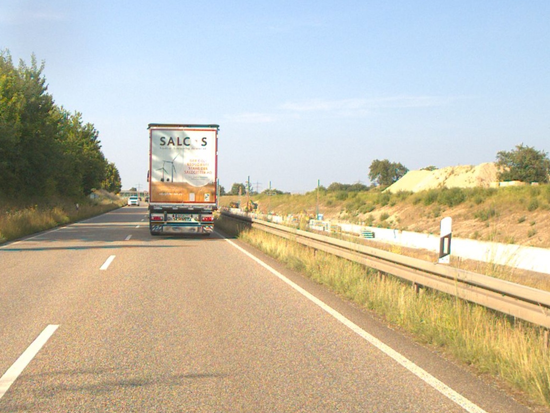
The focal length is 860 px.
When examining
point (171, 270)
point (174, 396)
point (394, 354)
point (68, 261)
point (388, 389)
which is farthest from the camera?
point (68, 261)

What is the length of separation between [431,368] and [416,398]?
1.27 m

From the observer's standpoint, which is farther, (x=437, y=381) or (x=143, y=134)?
(x=143, y=134)

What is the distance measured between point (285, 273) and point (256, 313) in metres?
6.14

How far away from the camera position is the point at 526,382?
23.9 feet

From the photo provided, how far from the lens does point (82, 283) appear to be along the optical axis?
14989 mm

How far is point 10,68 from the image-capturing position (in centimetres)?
5848

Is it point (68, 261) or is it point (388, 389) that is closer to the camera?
point (388, 389)

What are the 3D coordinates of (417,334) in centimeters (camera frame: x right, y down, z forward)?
(160, 137, 993)

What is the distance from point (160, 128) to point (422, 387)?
24.2m

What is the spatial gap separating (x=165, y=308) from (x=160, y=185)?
18922 millimetres

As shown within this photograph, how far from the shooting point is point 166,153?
3059 cm

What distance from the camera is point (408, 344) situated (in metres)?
9.44

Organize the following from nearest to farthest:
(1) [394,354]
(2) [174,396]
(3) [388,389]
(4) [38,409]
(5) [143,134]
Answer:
(4) [38,409]
(2) [174,396]
(3) [388,389]
(1) [394,354]
(5) [143,134]

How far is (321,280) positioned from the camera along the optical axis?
15.9 meters

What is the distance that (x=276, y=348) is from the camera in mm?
8920

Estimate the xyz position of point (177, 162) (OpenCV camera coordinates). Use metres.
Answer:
(-3.50, -1.53, 30.64)

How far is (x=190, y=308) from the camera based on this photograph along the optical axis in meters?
12.0

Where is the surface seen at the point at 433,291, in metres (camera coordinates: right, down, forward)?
(2.16, 1.11, 12.02)

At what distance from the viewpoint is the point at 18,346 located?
8540 millimetres

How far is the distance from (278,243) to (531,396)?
15846 mm

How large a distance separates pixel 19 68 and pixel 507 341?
5555 cm

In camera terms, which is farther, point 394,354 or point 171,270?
point 171,270
